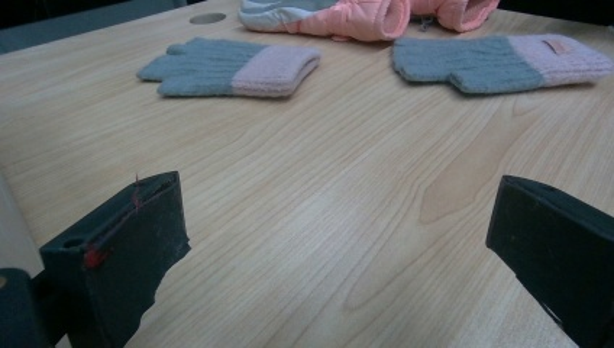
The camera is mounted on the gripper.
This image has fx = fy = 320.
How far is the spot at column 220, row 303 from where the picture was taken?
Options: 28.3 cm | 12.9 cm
12.9 cm
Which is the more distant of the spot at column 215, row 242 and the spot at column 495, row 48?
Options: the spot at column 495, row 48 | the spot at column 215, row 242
the spot at column 495, row 48
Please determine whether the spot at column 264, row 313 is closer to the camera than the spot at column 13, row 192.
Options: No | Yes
Yes
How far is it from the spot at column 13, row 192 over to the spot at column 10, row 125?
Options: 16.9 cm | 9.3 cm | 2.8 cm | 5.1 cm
9.3 cm
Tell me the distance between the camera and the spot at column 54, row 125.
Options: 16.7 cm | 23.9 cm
23.9 cm
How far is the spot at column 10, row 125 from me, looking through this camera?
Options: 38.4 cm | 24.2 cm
24.2 cm
